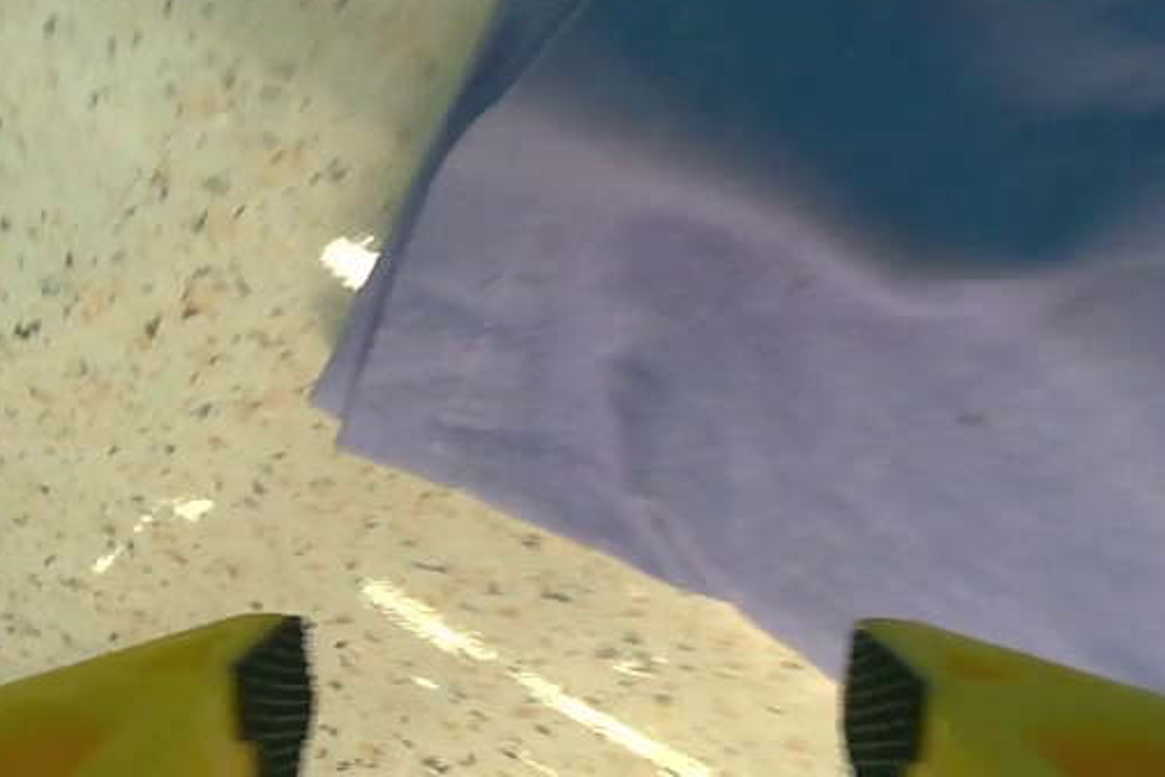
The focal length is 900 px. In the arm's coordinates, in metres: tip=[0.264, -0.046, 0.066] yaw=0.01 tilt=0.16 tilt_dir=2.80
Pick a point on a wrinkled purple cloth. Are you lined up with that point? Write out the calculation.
Wrinkled purple cloth: pixel (838, 270)
Where the gripper would land: (627, 397)
Gap right in the picture: about 0.030 m
Gap up in the picture: about 0.025 m
Picture right, in the arm's axes = (cos(yaw), sin(yaw)) = (cos(0.01), sin(0.01)) = (1.000, 0.010)
Picture up, in the arm's axes = (-sin(yaw), cos(yaw)) = (-0.010, 1.000)
Move = gap right * picture right + gap up * picture up = 0.030 * (1.000, 0.010) + 0.025 * (-0.010, 1.000) = (0.030, 0.025) m
Goal = tip + move = (0.264, -0.046) + (0.030, 0.025) = (0.294, -0.021) m
Length of the move = sqrt(0.030^2 + 0.025^2) = 0.039 m
Lined up (within 0.02 m)? 0.039 >= 0.02, so no
